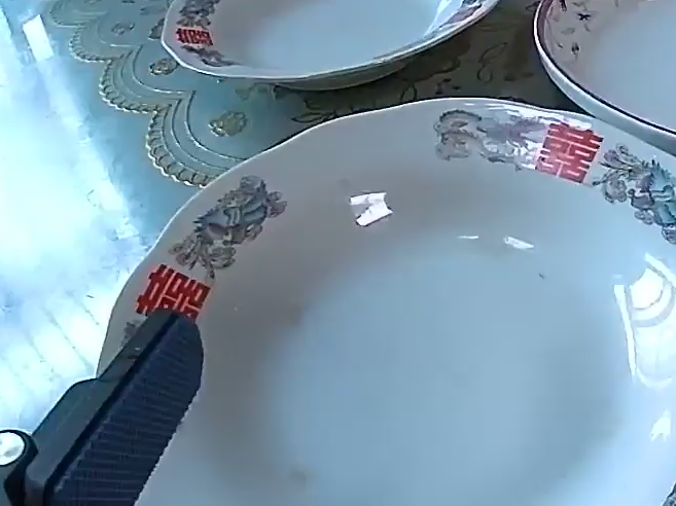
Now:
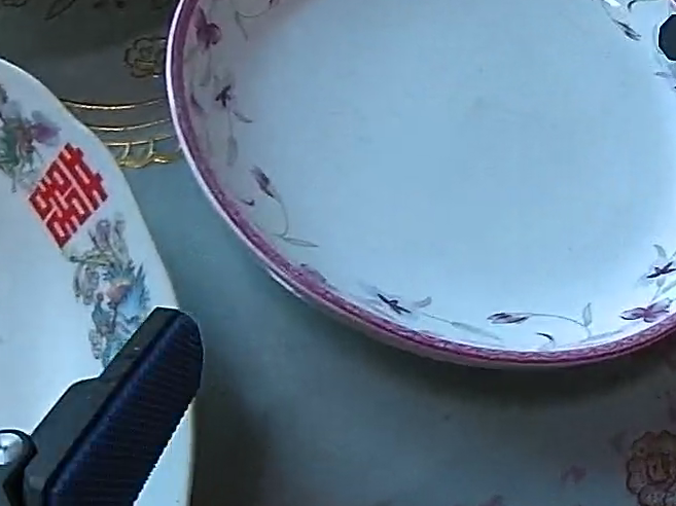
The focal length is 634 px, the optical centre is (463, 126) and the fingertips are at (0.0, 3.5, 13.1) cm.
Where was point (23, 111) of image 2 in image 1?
[500, 120]
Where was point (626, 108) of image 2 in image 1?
out of view
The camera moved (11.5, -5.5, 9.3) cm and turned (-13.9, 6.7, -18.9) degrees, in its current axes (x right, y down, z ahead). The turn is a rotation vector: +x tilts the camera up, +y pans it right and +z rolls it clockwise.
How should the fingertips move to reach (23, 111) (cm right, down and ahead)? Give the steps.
In image 1: (500, 120)
Lens distortion: too large to triangulate
Depth ≈ 14.2 cm
Right of the camera ≈ -12.0 cm
Down from the camera ≈ -0.4 cm
Offset = (right, down, depth) − fingertips = (-12.0, -0.4, 14.2) − (0.0, 3.5, 13.1) = (-12.0, -3.9, 1.1) cm
Between the fingers? no
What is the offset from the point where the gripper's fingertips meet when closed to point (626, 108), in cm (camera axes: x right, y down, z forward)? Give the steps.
In image 1: out of view, so can't triangulate
Depth ≈ 24.4 cm
Right of the camera = (x − centre x) × depth / focal length = (626 − 463) × 24.4 / 634 = 6.3 cm
Down from the camera = (y − centre y) × depth / focal length = (108 − 126) × 24.4 / 634 = -0.7 cm
Offset = (right, down, depth) − fingertips = (6.3, -0.7, 24.4) − (0.0, 3.5, 13.1) = (6.3, -4.2, 11.3) cm
Between the fingers? no
